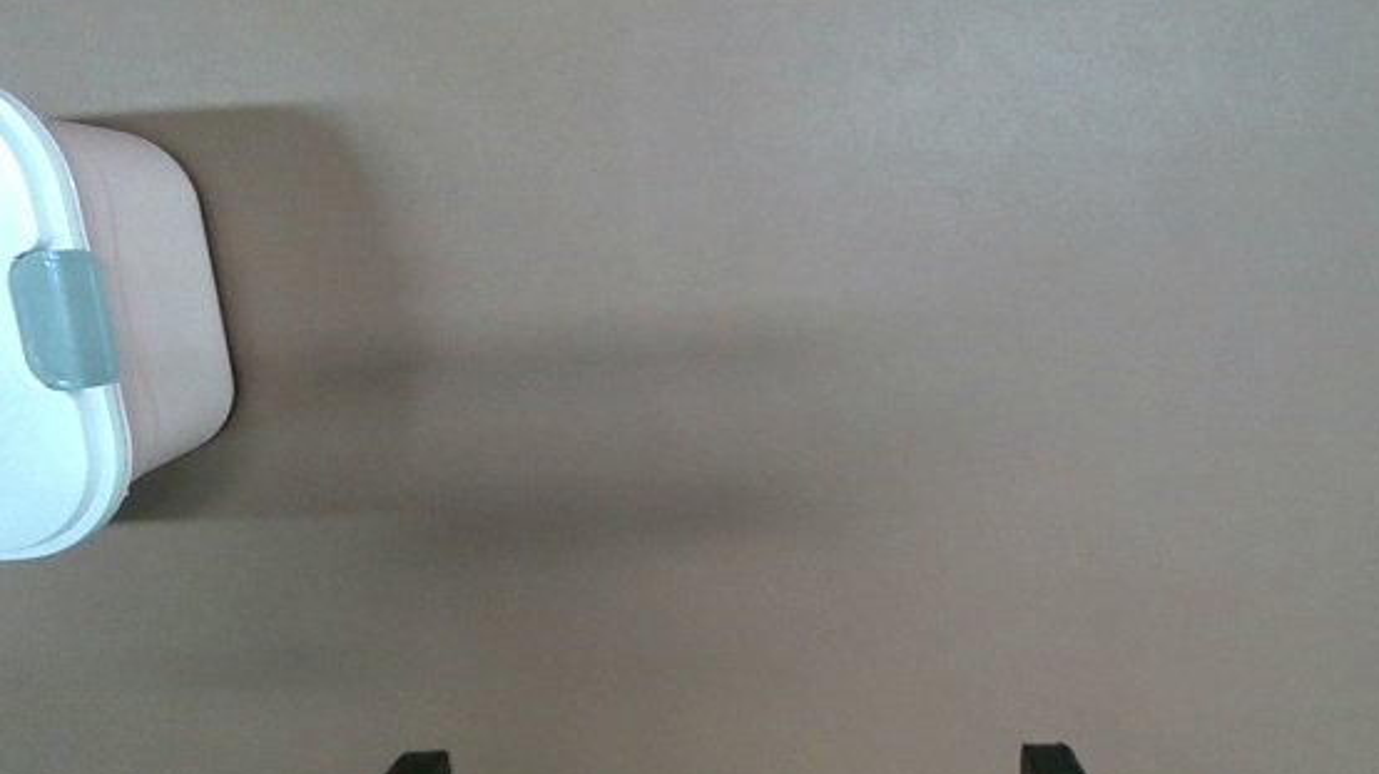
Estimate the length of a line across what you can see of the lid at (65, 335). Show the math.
True size ≈ 19.0 cm
Opposite edges: (65, 165), (65, 546)
Size in pixels = 546 − 165 = 381 px
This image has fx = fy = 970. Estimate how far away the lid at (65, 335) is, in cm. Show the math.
Distance from the camera = focal length × true size ÷ size in pixels = 970 × 19.0 ÷ 381 = 48.4 cm
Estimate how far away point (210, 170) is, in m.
0.584
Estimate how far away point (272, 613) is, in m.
0.651
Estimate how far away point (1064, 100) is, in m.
0.545
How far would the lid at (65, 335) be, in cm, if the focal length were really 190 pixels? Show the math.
Distance from the camera = focal length × true size ÷ size in pixels = 190 × 19.0 ÷ 381 = 9.5 cm
